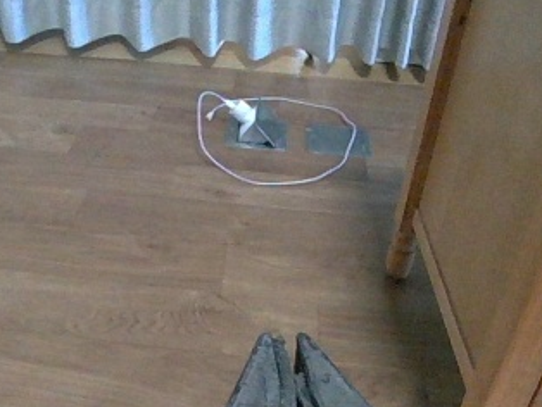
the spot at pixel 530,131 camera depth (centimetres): 56
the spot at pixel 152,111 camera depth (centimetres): 143
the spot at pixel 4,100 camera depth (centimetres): 141
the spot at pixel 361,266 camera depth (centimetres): 105
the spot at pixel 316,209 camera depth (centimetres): 118
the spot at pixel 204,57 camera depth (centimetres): 166
